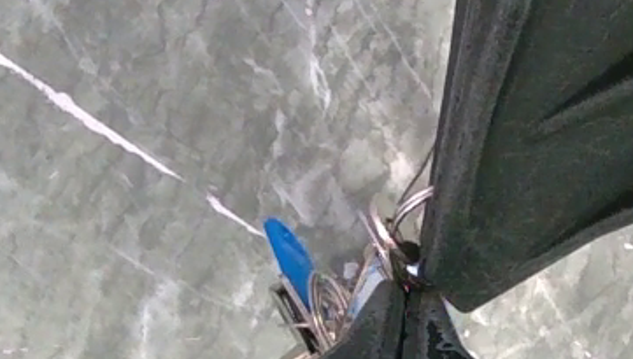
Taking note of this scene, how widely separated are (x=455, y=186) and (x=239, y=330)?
7.95 inches

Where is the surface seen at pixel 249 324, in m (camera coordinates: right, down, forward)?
(-0.025, 0.057, 0.305)

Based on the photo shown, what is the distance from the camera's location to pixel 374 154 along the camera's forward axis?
309mm

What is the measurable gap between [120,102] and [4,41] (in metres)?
0.05

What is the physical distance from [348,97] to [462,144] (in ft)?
0.65

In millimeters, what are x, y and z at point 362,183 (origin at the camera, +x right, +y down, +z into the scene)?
(19, 2, 308)

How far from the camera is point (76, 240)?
0.31 meters

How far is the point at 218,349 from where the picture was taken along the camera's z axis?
11.97 inches

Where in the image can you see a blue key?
(286, 258)

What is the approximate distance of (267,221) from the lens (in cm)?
30.6

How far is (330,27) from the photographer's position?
31.2 cm

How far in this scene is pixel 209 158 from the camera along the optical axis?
309 millimetres

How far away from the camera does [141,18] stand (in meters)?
0.31

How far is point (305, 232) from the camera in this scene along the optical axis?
30.7 centimetres

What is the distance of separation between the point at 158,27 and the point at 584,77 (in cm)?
23.0

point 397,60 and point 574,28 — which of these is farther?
point 397,60

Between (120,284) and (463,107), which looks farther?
(120,284)
